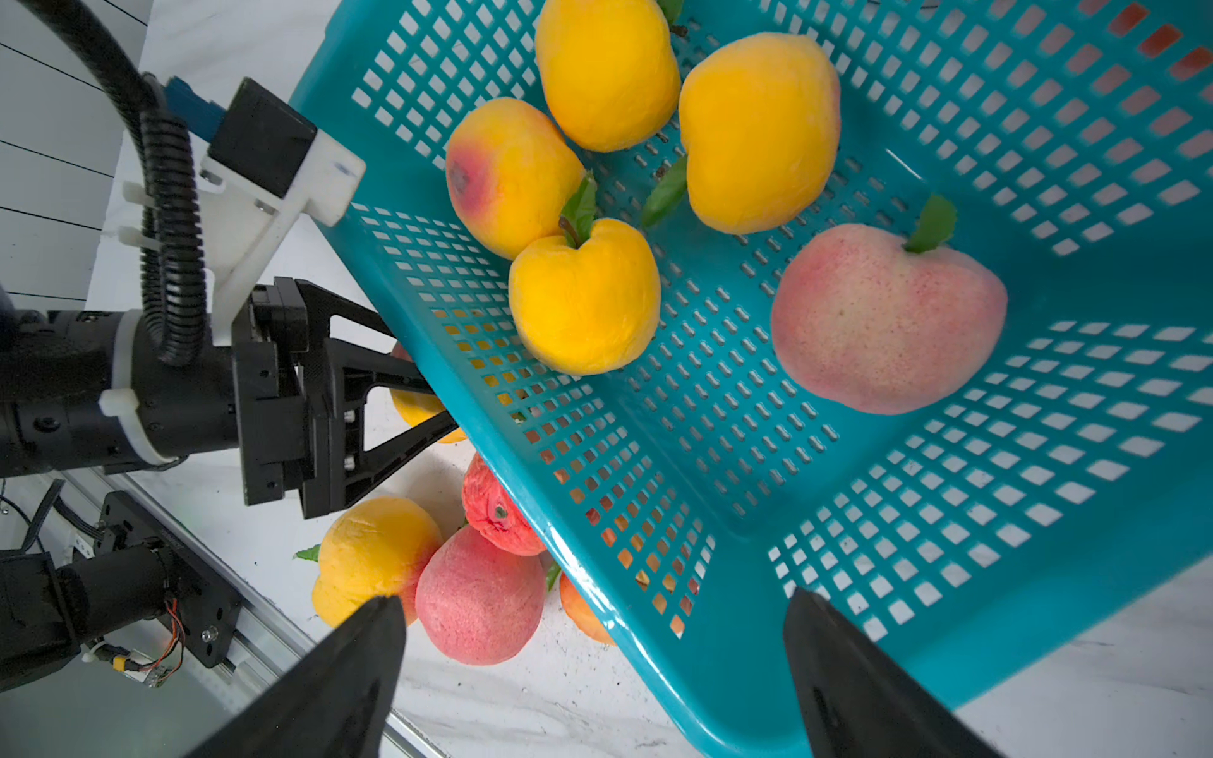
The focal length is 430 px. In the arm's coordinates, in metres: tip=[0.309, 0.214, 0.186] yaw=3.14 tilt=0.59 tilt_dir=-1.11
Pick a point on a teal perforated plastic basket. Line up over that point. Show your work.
Teal perforated plastic basket: pixel (721, 459)
Spot straight below the gripper: (672, 494)
Error right in the picture ≈ 0.026 m
Error up in the picture ≈ 0.016 m
Picture right, in the arm's axes = (cos(yaw), sin(yaw)) = (cos(3.14), sin(3.14)) = (-1.000, 0.002)
Picture up, in the arm's axes = (-sin(yaw), cos(yaw)) = (-0.002, -1.000)
Move = error right × picture right + error up × picture up = 0.026 × (-1.000, 0.002) + 0.016 × (-0.002, -1.000) = (-0.026, -0.016) m
Goal = tip + move = (0.309, 0.214) + (-0.026, -0.016) = (0.283, 0.198) m
Distance to move = √((-0.026)² + (-0.016)²) = 0.031 m
Already lined up (within 0.02 m)? 0.031 ≥ 0.02, so no
